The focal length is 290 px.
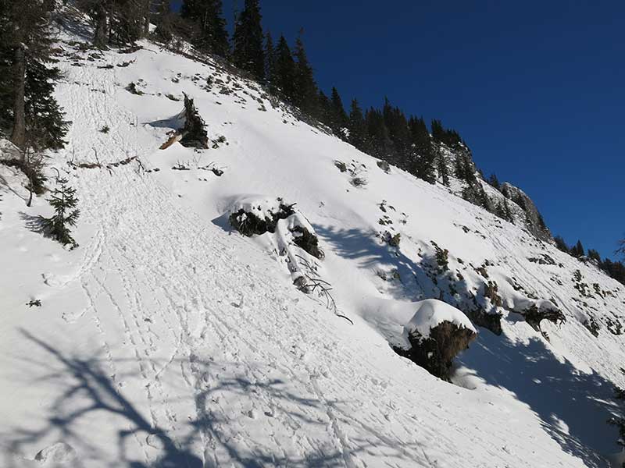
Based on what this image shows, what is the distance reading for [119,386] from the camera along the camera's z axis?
4.01 meters

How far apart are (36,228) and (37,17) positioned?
875 cm

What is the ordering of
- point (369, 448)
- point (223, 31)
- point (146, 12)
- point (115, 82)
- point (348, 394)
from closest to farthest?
point (369, 448)
point (348, 394)
point (115, 82)
point (146, 12)
point (223, 31)

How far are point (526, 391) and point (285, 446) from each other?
35.5 ft

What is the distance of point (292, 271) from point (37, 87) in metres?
12.2

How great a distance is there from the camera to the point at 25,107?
11336 millimetres

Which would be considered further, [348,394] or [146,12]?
[146,12]

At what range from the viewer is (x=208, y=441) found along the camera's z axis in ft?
12.1

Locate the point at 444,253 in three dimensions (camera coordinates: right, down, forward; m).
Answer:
(6.84, 1.03, 15.16)

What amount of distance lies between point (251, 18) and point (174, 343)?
2230 inches

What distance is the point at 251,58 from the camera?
46.2m

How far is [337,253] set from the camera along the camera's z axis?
13.4 meters

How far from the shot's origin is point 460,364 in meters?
10.5

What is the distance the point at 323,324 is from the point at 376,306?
11.4ft

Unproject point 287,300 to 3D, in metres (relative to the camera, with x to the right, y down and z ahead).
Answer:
(-0.73, 1.99, 8.76)

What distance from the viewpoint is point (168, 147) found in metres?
17.3

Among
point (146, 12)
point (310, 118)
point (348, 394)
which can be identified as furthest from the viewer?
point (310, 118)

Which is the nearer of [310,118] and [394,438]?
[394,438]

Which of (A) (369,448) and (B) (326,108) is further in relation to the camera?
(B) (326,108)

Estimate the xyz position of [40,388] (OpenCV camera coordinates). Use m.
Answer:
(-3.29, 1.87, 3.55)

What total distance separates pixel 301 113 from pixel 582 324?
34.4 metres

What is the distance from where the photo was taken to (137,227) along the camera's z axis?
10.0m

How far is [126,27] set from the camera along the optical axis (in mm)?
31250
